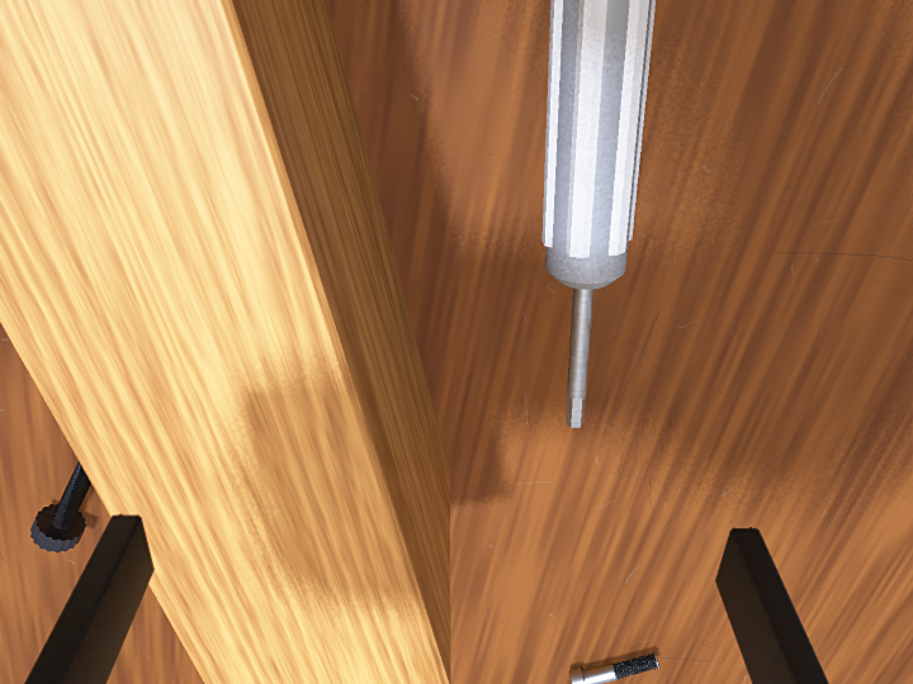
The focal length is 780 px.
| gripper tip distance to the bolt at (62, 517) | 17.7 cm |
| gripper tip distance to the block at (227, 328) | 5.0 cm |
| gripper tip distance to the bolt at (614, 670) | 20.7 cm |
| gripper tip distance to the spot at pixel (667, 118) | 12.7 cm |
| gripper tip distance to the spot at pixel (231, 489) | 5.5 cm |
